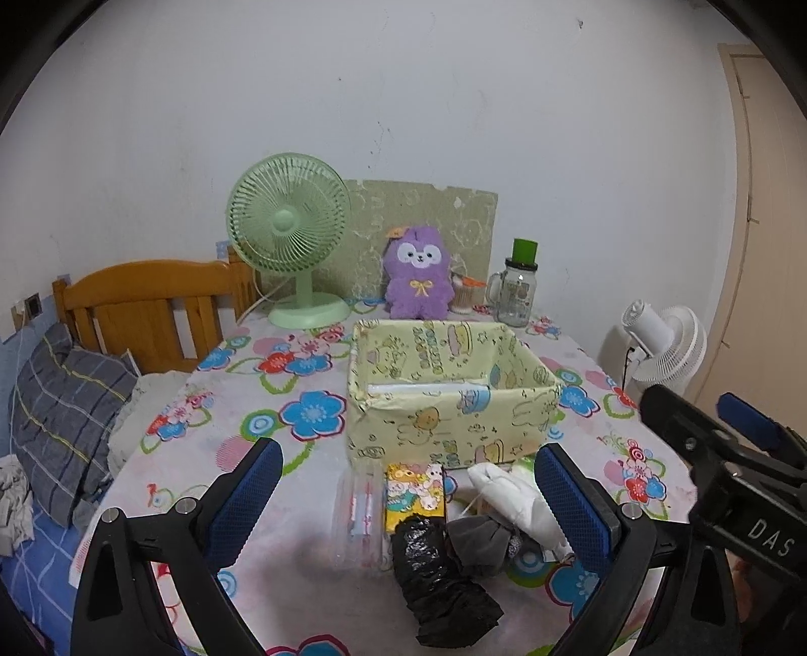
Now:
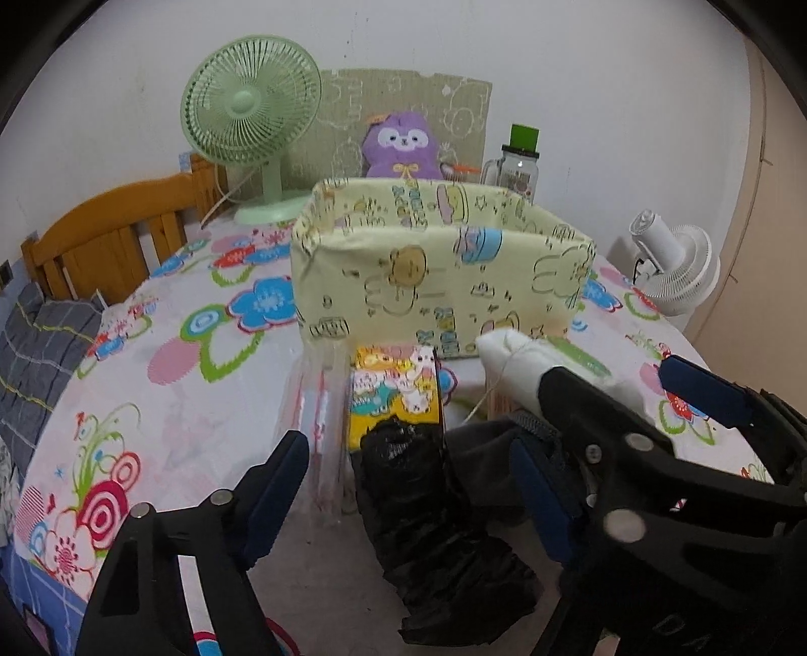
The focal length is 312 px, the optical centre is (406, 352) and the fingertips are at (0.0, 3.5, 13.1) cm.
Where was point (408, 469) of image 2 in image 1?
[424, 544]
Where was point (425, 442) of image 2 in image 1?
[435, 529]
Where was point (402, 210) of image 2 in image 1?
[420, 346]
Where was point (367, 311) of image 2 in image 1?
[398, 443]
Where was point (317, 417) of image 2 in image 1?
[366, 511]
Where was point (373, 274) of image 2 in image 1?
[404, 422]
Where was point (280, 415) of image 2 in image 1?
[336, 507]
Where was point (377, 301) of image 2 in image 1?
[405, 437]
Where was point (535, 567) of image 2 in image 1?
[499, 600]
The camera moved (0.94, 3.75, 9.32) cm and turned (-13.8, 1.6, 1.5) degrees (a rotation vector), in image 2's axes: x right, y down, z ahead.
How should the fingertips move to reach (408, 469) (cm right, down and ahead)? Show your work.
In image 1: (424, 544)
Lens distortion: too large to triangulate
Estimated depth: about 12.1 cm
Right of the camera: about 0.1 cm
Down from the camera: about 4.8 cm
Offset = (right, down, depth) - fingertips = (0.1, 4.8, 12.1) - (0.0, 3.5, 13.1) = (0.1, 1.3, -1.0) cm
Is that point where the fingertips would close? yes
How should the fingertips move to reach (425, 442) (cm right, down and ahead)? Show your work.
In image 1: (435, 529)
Lens distortion: too large to triangulate
Estimated depth: about 13.0 cm
Right of the camera: about 0.8 cm
Down from the camera: about 3.9 cm
Offset = (right, down, depth) - fingertips = (0.8, 3.9, 13.0) - (0.0, 3.5, 13.1) = (0.8, 0.4, -0.1) cm
Is that point where the fingertips would close? yes
